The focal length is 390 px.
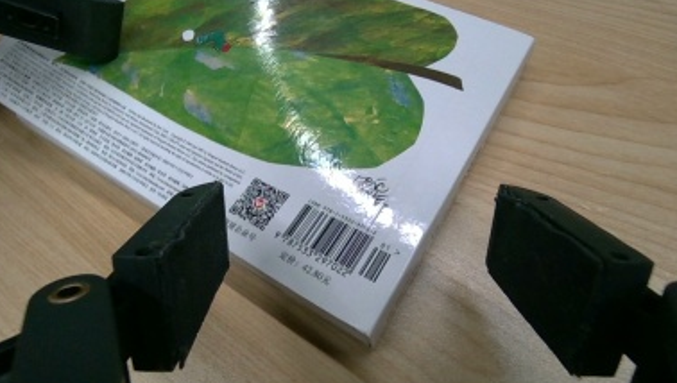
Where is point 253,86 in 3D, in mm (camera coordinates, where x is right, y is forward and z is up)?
(-32, 144, 39)

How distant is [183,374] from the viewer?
108mm

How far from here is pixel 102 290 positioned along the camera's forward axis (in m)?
0.06

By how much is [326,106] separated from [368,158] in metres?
0.03

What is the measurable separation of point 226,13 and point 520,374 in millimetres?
167

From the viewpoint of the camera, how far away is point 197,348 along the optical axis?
112mm

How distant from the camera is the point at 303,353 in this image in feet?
0.36

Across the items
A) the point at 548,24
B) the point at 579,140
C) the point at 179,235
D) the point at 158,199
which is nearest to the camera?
the point at 179,235

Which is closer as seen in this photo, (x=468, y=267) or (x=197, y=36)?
(x=468, y=267)

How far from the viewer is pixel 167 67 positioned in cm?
15.2

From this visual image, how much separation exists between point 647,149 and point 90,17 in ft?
0.66

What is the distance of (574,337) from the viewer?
0.225 feet

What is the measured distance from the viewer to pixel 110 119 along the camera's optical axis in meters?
0.14

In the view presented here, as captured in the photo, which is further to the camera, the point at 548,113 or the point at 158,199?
the point at 548,113

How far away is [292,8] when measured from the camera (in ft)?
0.54

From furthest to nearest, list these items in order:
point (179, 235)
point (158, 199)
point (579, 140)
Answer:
1. point (579, 140)
2. point (158, 199)
3. point (179, 235)

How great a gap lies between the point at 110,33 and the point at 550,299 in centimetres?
16.7

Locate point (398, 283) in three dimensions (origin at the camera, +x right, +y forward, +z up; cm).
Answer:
(1.6, 10.6, -2.5)

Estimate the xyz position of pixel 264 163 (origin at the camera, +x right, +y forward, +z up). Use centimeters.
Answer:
(-2.5, 12.8, 0.9)

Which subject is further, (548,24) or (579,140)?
(548,24)

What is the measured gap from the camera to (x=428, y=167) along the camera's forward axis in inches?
4.83

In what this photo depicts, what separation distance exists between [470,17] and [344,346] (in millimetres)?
133

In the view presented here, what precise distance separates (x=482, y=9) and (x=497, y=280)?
14.8 cm
